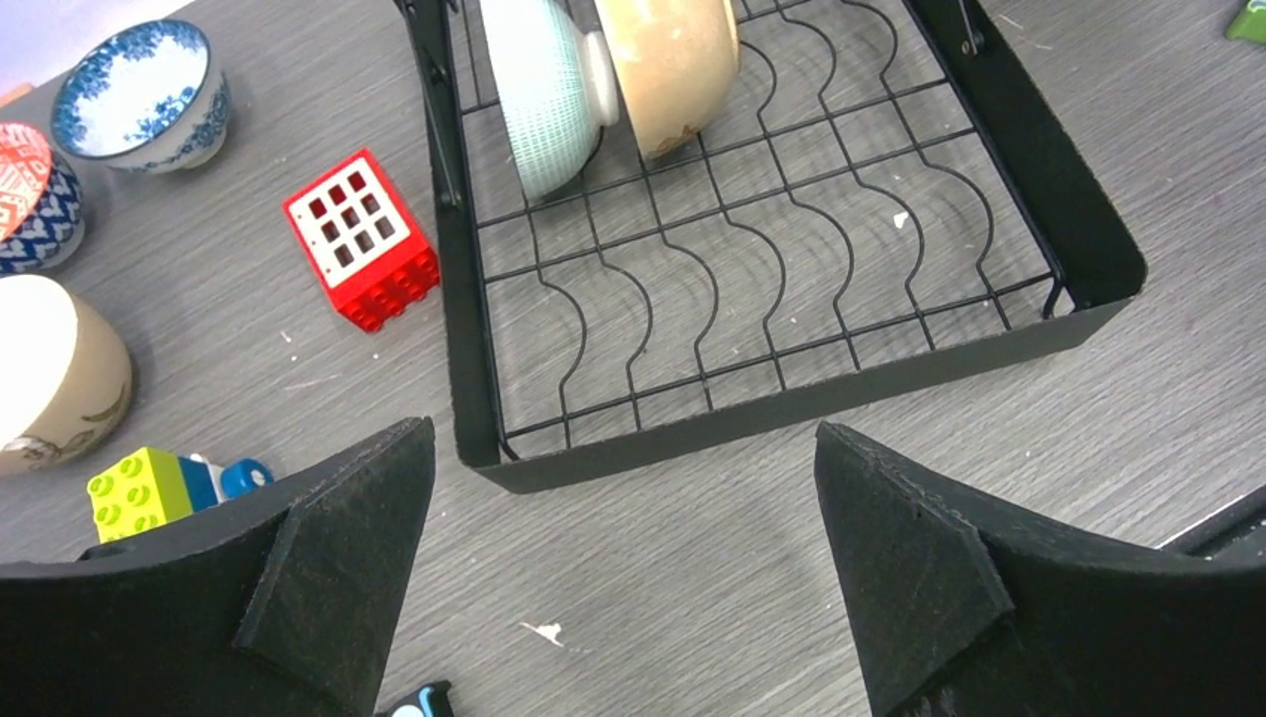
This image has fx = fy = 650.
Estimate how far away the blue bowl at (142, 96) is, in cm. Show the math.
Actual size ~ 11.8 cm
Edges: (57, 96), (229, 96)
Size in the image = 229 - 57 = 172 px
Depth = focal length * actual size / size in the image = 650 * 11.8 / 172 = 44.6 cm
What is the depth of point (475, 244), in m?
0.360
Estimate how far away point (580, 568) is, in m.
0.312
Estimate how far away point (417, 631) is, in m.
0.315
